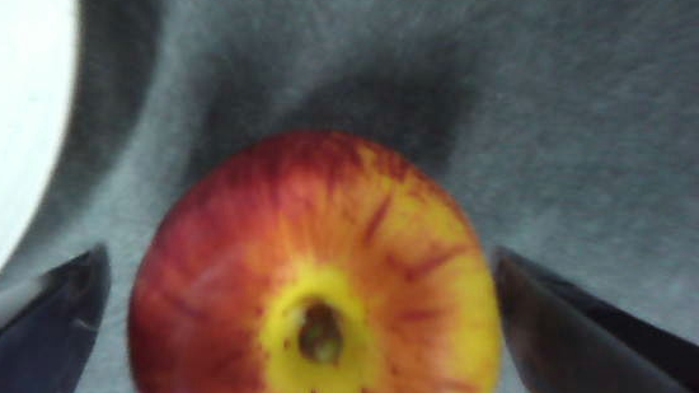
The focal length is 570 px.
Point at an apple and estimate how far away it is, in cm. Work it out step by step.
Position in the image: (315, 277)
Edges: (132, 295), (493, 295)
Span in the image = 493 - 132 = 361 px
Actual span ≈ 6.4 cm
Distance from the camera = focal length × actual span / span in the image = 570 × 6.4 / 361 = 10.1 cm
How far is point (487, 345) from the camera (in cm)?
9.8
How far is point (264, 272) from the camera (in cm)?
9.5
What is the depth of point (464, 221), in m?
0.107
